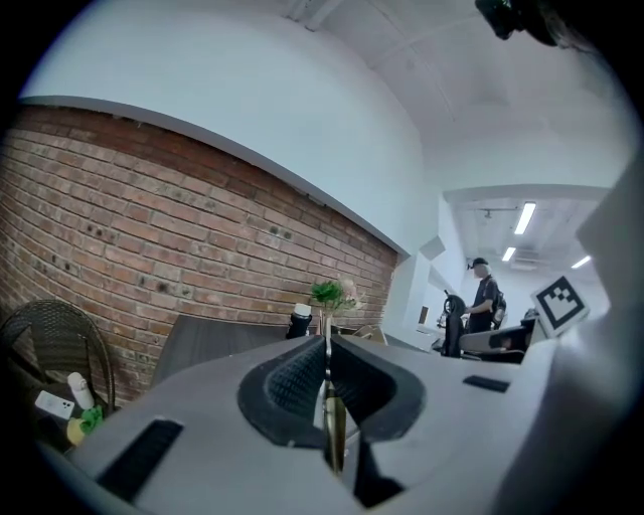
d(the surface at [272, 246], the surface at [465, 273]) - 5428 millimeters
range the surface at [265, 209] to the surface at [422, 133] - 2192 millimeters
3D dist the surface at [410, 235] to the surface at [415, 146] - 1068 millimeters
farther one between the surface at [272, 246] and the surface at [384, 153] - The surface at [384, 153]
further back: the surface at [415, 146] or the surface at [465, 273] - The surface at [465, 273]
